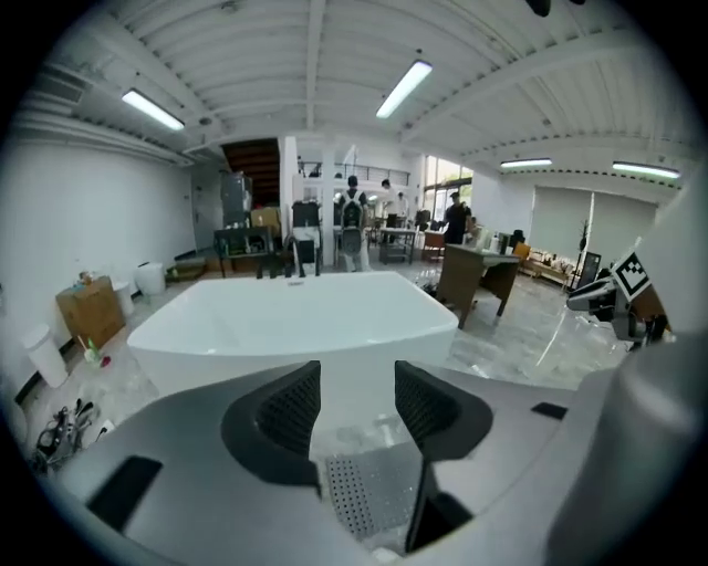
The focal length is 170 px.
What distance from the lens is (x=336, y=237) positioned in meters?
3.50

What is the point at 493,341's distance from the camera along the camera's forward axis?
1.27 meters

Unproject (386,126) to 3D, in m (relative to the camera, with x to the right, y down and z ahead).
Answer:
(0.585, -3.052, 2.569)

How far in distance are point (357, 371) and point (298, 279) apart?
726 millimetres

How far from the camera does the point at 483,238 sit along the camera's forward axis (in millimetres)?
1245

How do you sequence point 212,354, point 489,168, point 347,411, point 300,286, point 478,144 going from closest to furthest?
point 212,354, point 347,411, point 300,286, point 478,144, point 489,168

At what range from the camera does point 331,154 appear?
2.70 meters

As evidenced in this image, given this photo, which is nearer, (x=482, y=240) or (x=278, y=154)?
(x=482, y=240)

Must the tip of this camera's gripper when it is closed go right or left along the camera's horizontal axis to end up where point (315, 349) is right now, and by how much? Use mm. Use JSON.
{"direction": "left", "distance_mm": 135}

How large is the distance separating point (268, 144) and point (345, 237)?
276.8 cm

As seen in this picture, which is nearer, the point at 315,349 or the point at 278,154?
the point at 315,349

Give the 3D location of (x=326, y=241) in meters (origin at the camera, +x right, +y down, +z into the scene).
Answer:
(-0.600, -0.799, 3.274)

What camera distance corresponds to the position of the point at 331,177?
9.405ft

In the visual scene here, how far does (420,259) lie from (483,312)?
2.67 metres

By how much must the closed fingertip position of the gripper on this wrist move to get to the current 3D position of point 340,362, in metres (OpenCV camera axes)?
(-0.064, 0.217, 0.415)

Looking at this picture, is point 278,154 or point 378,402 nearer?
point 378,402

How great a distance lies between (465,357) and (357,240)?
207.9 centimetres

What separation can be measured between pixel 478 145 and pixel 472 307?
3.62m

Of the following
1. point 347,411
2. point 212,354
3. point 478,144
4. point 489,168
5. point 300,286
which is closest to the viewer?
point 212,354

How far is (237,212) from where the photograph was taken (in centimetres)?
280.8

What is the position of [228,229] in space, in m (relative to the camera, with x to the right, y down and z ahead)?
(-2.179, -0.884, 2.370)

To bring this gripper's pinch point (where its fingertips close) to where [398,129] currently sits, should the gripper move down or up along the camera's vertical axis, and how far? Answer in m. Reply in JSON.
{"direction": "up", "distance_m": 3.134}

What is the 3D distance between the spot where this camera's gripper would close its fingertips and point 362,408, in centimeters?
76.4

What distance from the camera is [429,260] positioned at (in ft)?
13.51

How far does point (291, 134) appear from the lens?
2.40 m

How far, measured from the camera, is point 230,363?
437 millimetres

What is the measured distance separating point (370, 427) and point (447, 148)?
16.682ft
